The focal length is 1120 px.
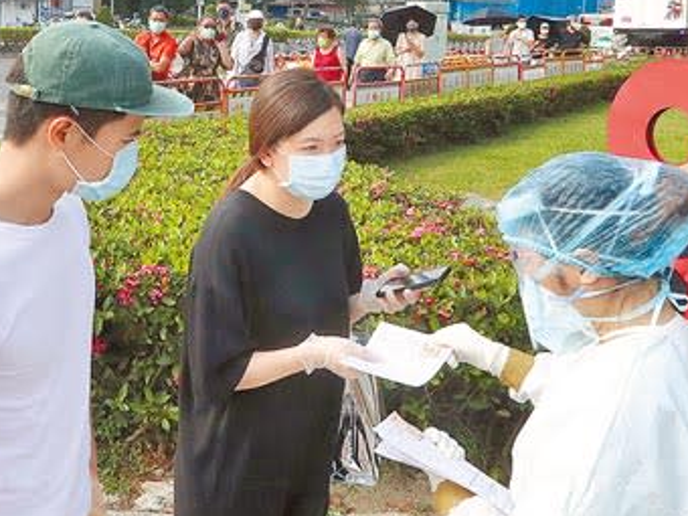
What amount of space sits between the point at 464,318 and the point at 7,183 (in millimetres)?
2947

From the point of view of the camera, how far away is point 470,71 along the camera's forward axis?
19.6 meters

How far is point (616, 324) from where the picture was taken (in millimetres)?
1872

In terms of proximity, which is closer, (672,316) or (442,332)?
(672,316)

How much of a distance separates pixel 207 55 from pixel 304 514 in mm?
12108

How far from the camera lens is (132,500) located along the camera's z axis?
4378mm

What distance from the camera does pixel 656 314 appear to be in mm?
1865

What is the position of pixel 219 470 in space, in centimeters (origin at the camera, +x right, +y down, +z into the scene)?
(-28, 48, 249)

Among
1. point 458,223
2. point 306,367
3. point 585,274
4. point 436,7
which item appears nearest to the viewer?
point 585,274

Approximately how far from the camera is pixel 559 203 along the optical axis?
73.9 inches

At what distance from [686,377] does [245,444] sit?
3.51 feet

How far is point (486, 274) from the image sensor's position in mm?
4746

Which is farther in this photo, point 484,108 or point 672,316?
point 484,108

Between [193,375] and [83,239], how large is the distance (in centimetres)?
50

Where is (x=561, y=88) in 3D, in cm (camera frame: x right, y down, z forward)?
(387, -302, 2026)

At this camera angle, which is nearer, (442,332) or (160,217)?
(442,332)

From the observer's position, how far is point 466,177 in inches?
517

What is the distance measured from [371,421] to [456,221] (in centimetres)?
316

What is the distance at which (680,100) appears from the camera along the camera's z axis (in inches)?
182

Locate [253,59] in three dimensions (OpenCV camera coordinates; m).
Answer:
(-1.20, -2.63, 15.02)

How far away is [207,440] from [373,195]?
3961mm

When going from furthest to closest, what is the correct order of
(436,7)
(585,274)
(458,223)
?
(436,7) → (458,223) → (585,274)

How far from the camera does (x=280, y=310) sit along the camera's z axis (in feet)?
8.11
